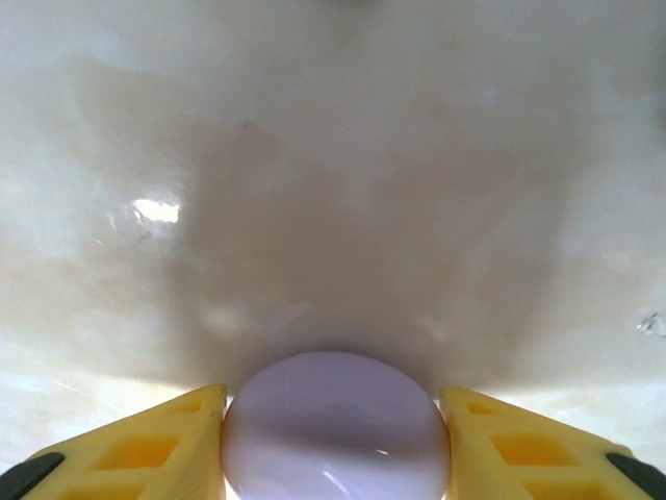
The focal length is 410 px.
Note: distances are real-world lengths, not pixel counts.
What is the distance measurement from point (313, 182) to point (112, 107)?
0.033m

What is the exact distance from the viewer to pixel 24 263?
0.260 ft

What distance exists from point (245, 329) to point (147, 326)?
2.1 centimetres

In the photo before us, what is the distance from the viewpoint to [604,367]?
92 millimetres

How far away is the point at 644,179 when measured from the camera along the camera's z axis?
0.068m

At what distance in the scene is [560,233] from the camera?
0.242 feet

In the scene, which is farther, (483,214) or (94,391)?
(94,391)

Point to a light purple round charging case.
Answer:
(335, 431)

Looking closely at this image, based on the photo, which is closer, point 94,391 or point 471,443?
point 471,443

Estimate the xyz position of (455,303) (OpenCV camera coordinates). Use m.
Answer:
(0.025, 0.010, 0.083)

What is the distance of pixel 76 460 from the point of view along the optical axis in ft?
0.207

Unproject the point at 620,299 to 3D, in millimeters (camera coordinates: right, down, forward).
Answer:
(58, 9, 81)

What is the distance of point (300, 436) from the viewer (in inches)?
2.88

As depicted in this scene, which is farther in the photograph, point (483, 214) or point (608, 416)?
point (608, 416)

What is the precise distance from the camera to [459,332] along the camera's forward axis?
0.087 m

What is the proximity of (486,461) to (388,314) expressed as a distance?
32 millimetres

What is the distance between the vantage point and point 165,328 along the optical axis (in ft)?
0.288

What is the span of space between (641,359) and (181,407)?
0.100m
